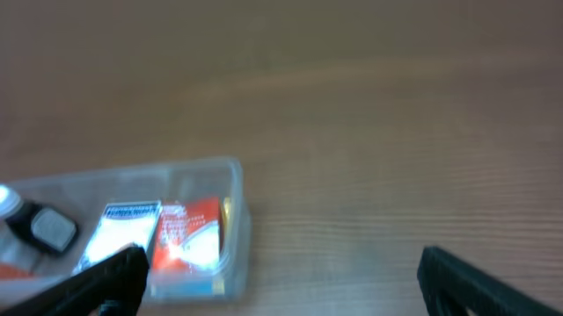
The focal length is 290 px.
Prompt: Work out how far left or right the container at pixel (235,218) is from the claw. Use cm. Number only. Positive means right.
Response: -4.4

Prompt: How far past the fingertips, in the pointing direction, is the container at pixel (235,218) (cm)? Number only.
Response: 16.0

